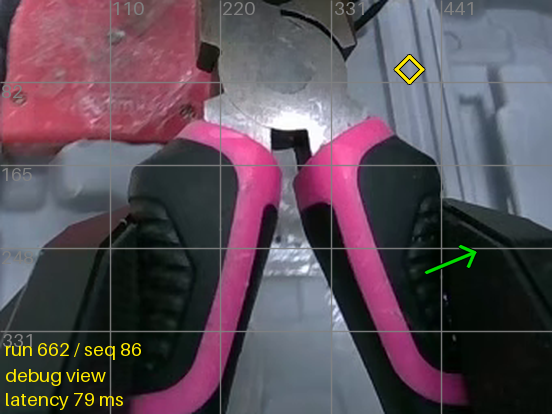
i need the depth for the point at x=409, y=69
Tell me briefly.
About 19.5 centimetres.

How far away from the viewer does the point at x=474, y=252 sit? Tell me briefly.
Roughly 7.7 centimetres from the viewpoint.

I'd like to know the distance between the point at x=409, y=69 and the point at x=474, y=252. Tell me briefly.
roughly 12.9 centimetres

